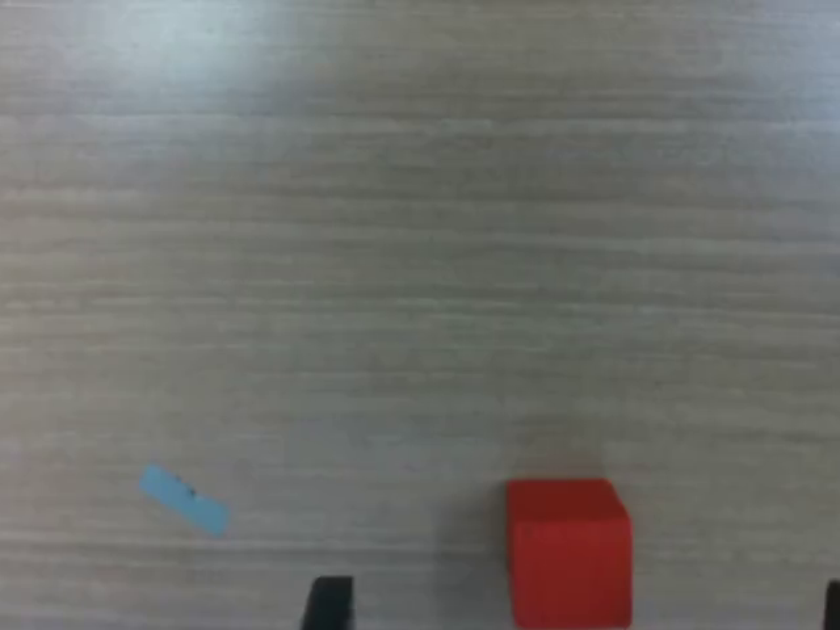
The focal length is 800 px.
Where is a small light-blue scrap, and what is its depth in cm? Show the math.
Location: (183, 499)
Edges: (143, 472), (225, 526)
Size in pixels = sqrt((225 - 143)^2 + (526 - 472)^2) = 98 px
Real size: about 2.4 cm
Depth = focal length * real size / size in pixels = 800 * 2.4 / 98 = 19.6 cm
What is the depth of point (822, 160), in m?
0.183
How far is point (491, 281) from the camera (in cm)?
19.0
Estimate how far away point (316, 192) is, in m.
0.187
